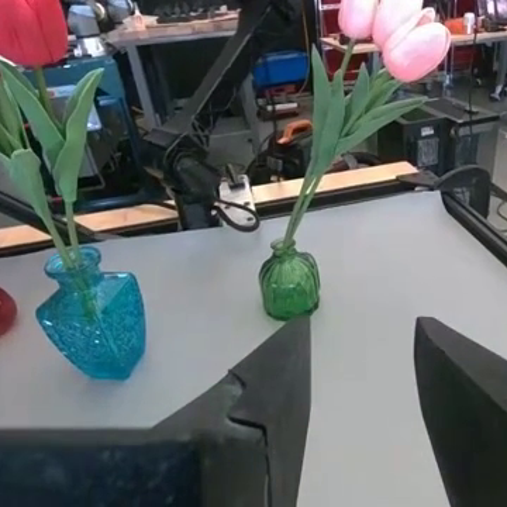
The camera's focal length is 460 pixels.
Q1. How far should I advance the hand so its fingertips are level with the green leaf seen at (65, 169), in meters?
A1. roughly 0.208 m

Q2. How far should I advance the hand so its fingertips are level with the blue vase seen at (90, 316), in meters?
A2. roughly 0.247 m

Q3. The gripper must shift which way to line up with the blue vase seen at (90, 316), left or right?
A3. left

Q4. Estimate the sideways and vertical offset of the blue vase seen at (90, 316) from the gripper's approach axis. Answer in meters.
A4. 0.210 m to the left / 0.129 m down

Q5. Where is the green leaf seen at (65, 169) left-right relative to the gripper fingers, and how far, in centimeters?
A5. 18.4 cm to the left

